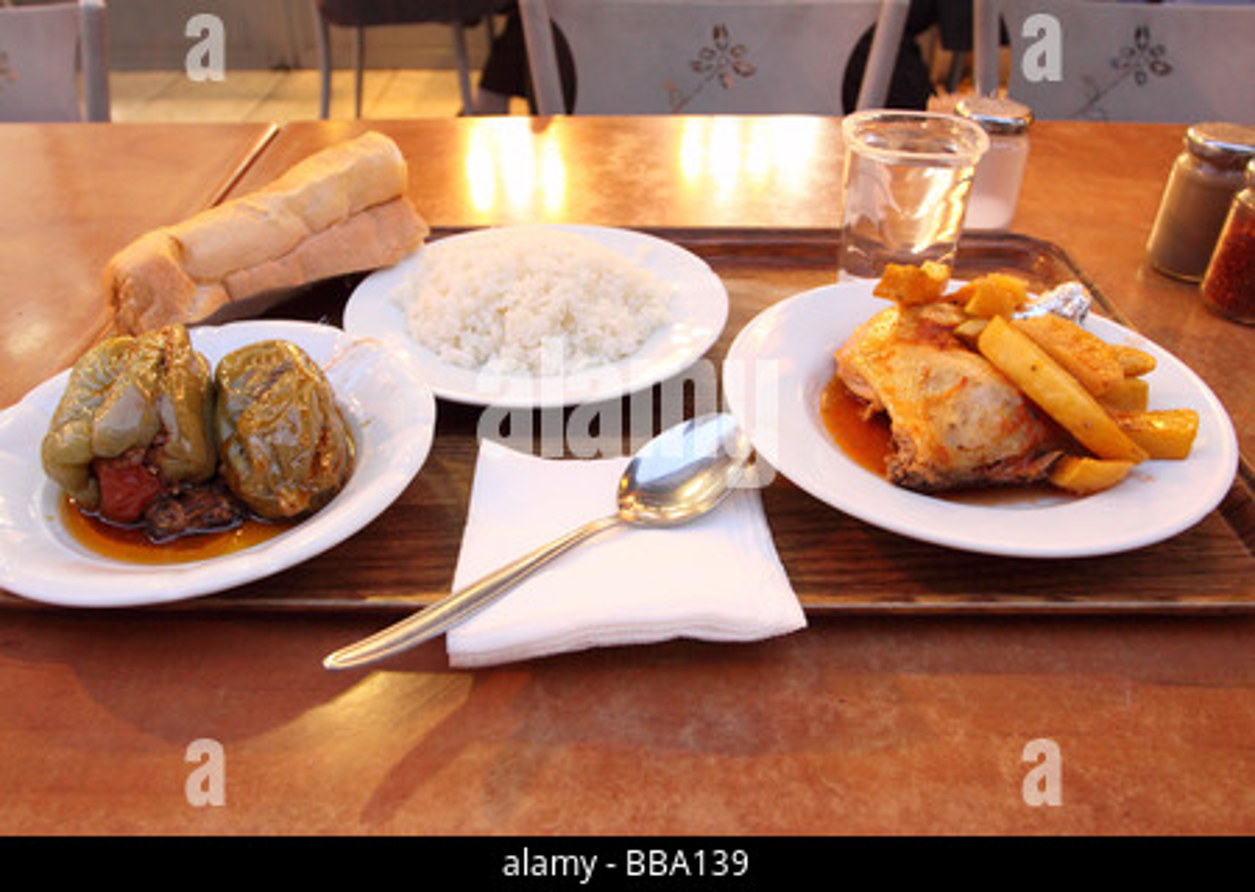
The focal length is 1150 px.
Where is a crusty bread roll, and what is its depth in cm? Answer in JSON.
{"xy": [271, 238], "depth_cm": 62.2}
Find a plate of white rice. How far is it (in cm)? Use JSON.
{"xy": [545, 313], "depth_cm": 60.5}
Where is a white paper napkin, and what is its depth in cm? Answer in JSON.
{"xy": [612, 567], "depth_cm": 45.5}
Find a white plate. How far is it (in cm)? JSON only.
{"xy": [997, 528], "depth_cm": 45.4}
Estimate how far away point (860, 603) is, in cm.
45.7
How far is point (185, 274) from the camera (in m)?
0.596
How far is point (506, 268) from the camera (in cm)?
63.8
